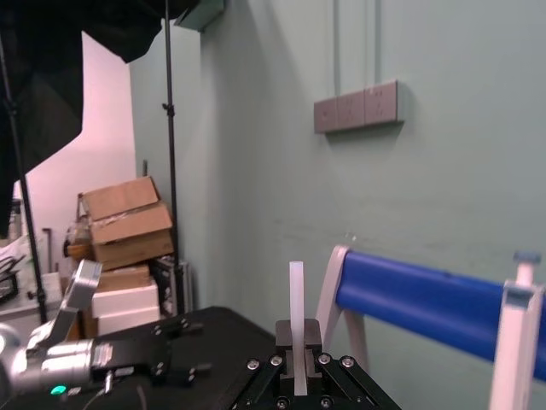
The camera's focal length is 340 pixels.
Estimate how far the spot at (503, 143) lies from the spot at (85, 167) in the physical scene. Give it in m. -> 2.42 m
If you measured from the camera, would the spot at (85, 167) or the spot at (182, 74) be closer? -> the spot at (182, 74)
The spot at (440, 119) is less than 1 m from camera, true? (yes/no) -> yes
Could you estimate how far the spot at (178, 131) is from the camera? Give it in m. -> 1.77 m
For the spot at (459, 332) and the spot at (503, 143), which is farther from the camera? -> the spot at (503, 143)
